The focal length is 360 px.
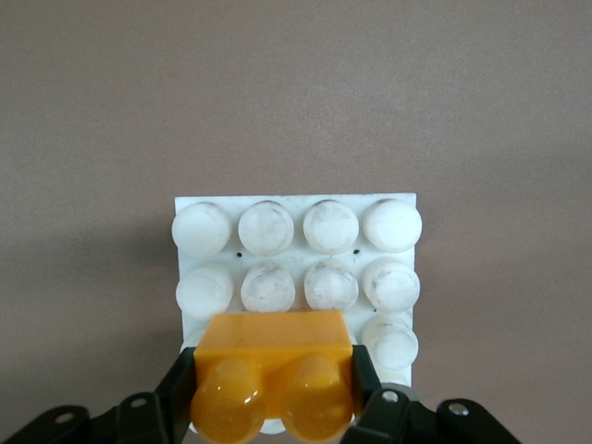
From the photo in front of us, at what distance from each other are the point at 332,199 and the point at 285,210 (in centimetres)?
2.9

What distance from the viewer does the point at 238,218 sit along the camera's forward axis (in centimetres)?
18.8

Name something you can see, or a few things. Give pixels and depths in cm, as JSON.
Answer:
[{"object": "yellow block", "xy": [274, 375], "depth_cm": 13.9}]

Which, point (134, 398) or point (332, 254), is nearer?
point (134, 398)

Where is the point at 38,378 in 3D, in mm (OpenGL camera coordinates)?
(-147, -86, -200)

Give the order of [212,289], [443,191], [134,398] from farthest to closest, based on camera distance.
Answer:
[443,191]
[212,289]
[134,398]

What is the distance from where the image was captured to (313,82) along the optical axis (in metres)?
0.187

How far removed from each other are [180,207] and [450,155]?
0.147 m

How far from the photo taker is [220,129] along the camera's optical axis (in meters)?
0.188

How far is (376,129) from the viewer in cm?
19.1

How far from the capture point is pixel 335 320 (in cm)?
16.3

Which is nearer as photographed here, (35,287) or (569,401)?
(35,287)

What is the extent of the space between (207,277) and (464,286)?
0.143m

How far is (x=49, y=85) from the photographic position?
18.1 centimetres

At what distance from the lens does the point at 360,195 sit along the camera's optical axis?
0.629 feet

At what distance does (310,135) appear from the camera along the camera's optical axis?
0.624 ft

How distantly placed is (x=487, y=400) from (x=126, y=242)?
22.9 centimetres

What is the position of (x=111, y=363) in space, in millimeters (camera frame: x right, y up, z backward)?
(-106, -78, -201)
